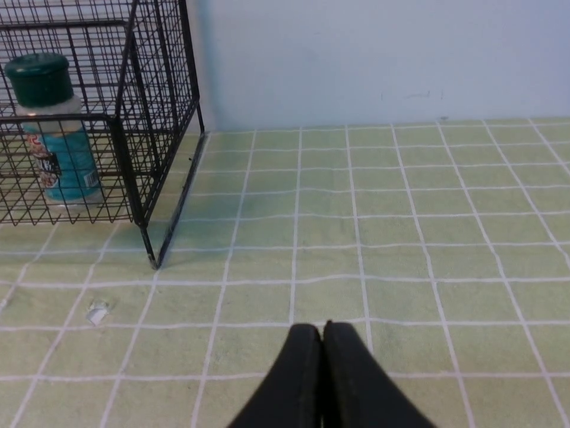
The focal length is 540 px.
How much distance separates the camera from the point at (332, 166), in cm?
roughly 50.8 cm

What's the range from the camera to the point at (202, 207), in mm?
roughly 462 mm

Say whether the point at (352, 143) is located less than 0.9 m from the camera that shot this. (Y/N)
Y

